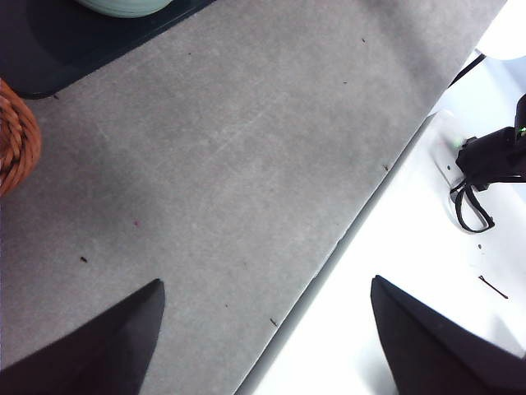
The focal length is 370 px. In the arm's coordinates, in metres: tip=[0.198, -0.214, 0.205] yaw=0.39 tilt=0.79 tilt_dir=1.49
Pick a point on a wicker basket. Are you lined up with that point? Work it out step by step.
Wicker basket: at (20, 139)
Spot straight below the gripper: (168, 309)
Offset right in the picture ≈ -0.101 m
Offset up in the picture ≈ 0.086 m
Picture right, in the arm's axes = (cos(yaw), sin(yaw)) = (cos(0.39), sin(0.39)) = (0.925, 0.380)
Picture up, in the arm's axes = (-sin(yaw), cos(yaw)) = (-0.380, 0.925)
Move = offset right × picture right + offset up × picture up = -0.101 × (0.925, 0.380) + 0.086 × (-0.380, 0.925) = (-0.126, 0.041) m
New position = tip + move = (0.198, -0.214) + (-0.126, 0.041) = (0.072, -0.173) m
Length of the move = √((-0.126)² + 0.041²) = 0.133 m
Lined up (within 0.02 m)? 0.133 ≥ 0.02, so no
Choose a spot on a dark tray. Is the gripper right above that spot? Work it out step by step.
Dark tray: at (55, 41)
Spot straight below the gripper: (168, 309)
Offset right in the picture ≈ -0.105 m
Offset up in the picture ≈ 0.194 m
Picture right, in the arm's axes = (cos(yaw), sin(yaw)) = (cos(0.39), sin(0.39)) = (0.925, 0.380)
Picture up, in the arm's axes = (-sin(yaw), cos(yaw)) = (-0.380, 0.925)
Move = offset right × picture right + offset up × picture up = -0.105 × (0.925, 0.380) + 0.194 × (-0.380, 0.925) = (-0.171, 0.140) m
New position = tip + move = (0.198, -0.214) + (-0.171, 0.140) = (0.027, -0.074) m
Length of the move = √((-0.171)² + 0.140²) = 0.221 m
Lined up (within 0.02 m)? 0.221 ≥ 0.02, so no
